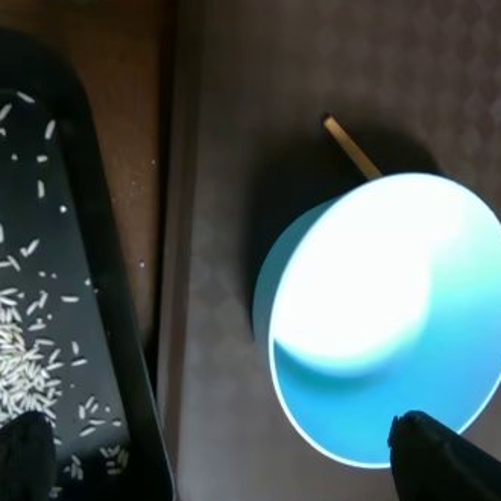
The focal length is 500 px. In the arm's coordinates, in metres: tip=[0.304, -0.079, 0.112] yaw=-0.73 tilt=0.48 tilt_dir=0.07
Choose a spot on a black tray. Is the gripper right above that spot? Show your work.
Black tray: pixel (119, 339)
Spot straight below the gripper: (134, 328)
Gap right in the image: about -0.003 m
Gap up in the image: about -0.010 m
Image right, in the arm's axes = (cos(yaw), sin(yaw)) = (cos(-0.73), sin(-0.73)) = (0.745, -0.667)
Image up, in the arm's axes = (-sin(yaw), cos(yaw)) = (0.667, 0.745)
Move = gap right * image right + gap up * image up = -0.003 * (0.745, -0.667) + (-0.010) * (0.667, 0.745) = (-0.009, -0.005) m
Target = tip + move = (0.304, -0.079) + (-0.009, -0.005) = (0.295, -0.084) m
Distance to move = sqrt((-0.009)^2 + (-0.005)^2) = 0.010 m
Lined up (within 0.02 m)? 0.010 < 0.02, so yes
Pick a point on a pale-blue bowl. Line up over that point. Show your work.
Pale-blue bowl: pixel (387, 316)
Spot straight below the gripper: (134, 328)
Gap right in the image: about 0.126 m
Gap up in the image: about -0.009 m (measured in the arm's xy plane; from this camera angle, the point appears above the landing spot)
Image right, in the arm's axes = (cos(yaw), sin(yaw)) = (cos(-0.73), sin(-0.73)) = (0.745, -0.667)
Image up, in the arm's axes = (-sin(yaw), cos(yaw)) = (0.667, 0.745)
Move = gap right * image right + gap up * image up = 0.126 * (0.745, -0.667) + (-0.009) * (0.667, 0.745) = (0.088, -0.091) m
Target = tip + move = (0.304, -0.079) + (0.088, -0.091) = (0.392, -0.170) m
Distance to move = sqrt(0.088^2 + (-0.091)^2) = 0.127 m
Already lined up (within 0.02 m)? 0.127 >= 0.02, so no
